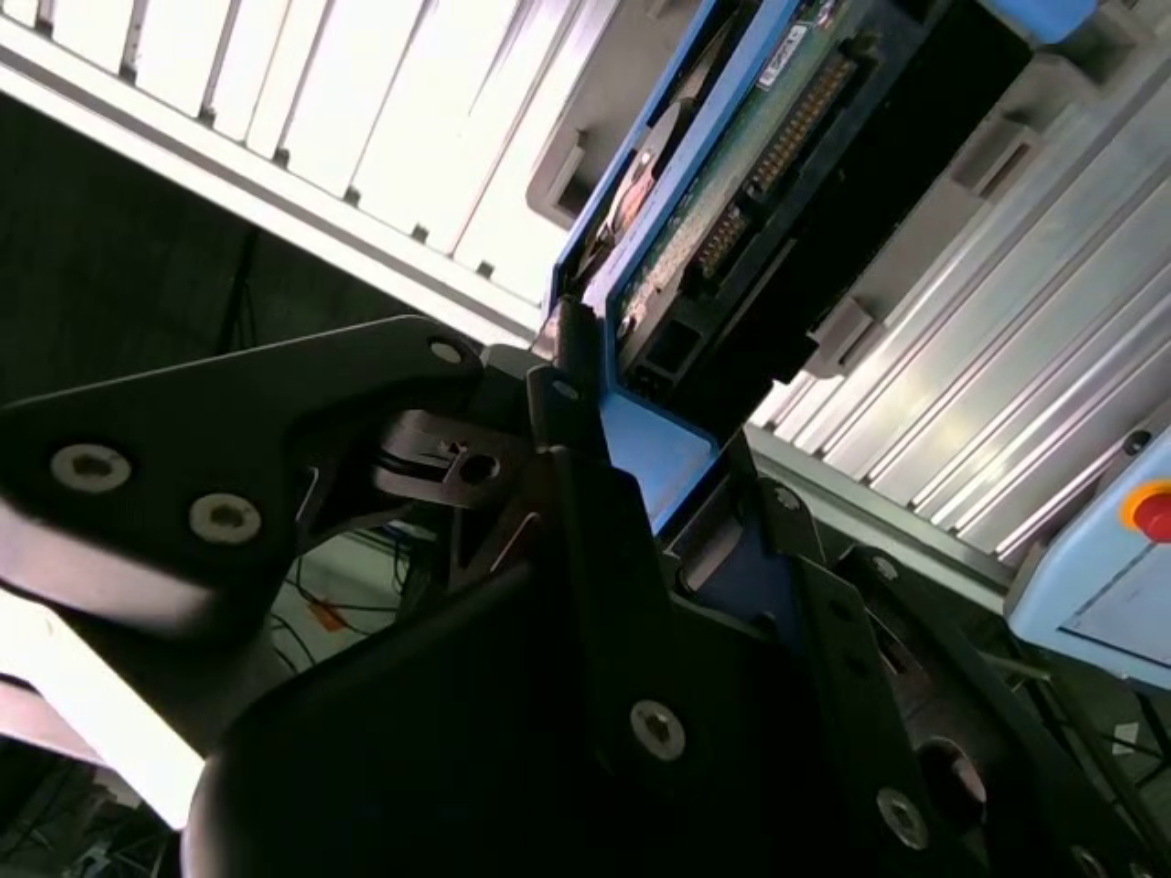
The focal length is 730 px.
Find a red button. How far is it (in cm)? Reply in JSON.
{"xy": [1153, 516], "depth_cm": 41.2}
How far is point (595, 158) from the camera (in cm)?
36.4
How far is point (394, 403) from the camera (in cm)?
10.1
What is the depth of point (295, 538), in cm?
7.4
